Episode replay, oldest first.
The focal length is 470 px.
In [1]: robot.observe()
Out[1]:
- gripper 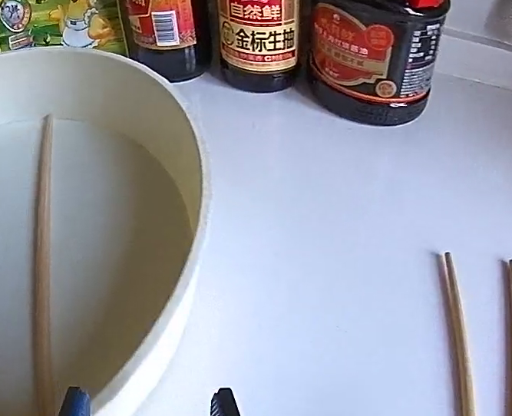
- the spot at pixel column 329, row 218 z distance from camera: 294mm
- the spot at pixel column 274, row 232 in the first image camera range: 286mm
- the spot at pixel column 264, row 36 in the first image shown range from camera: 335mm
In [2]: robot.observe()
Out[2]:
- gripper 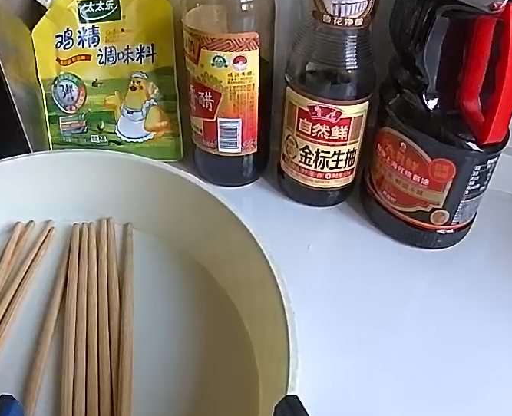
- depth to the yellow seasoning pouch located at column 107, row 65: 377mm
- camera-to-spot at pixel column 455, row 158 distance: 298mm
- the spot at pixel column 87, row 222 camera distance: 322mm
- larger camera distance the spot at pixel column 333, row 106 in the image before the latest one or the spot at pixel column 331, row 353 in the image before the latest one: the spot at pixel column 333, row 106 in the image before the latest one
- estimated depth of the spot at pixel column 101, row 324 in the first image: 216mm
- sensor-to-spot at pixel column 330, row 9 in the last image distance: 276mm
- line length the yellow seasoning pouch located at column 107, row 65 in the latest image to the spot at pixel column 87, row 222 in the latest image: 145mm
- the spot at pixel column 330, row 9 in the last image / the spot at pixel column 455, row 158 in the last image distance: 123mm
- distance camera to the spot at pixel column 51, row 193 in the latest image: 308mm
